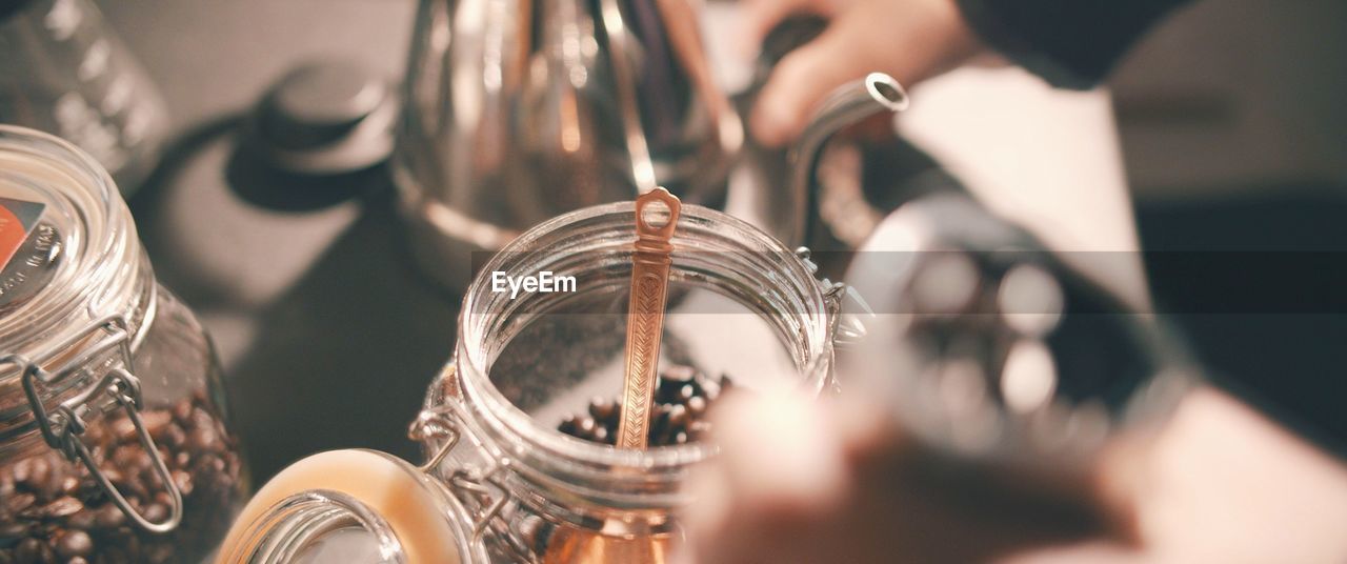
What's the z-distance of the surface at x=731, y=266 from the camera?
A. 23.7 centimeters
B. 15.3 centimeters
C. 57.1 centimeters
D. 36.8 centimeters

D

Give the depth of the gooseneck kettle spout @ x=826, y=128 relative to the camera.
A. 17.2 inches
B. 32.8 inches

A

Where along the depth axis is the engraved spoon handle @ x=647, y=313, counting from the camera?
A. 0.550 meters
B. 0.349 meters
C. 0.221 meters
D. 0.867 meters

B

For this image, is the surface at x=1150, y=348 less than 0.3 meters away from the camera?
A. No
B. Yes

A

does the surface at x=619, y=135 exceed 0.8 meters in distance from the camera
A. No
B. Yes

A

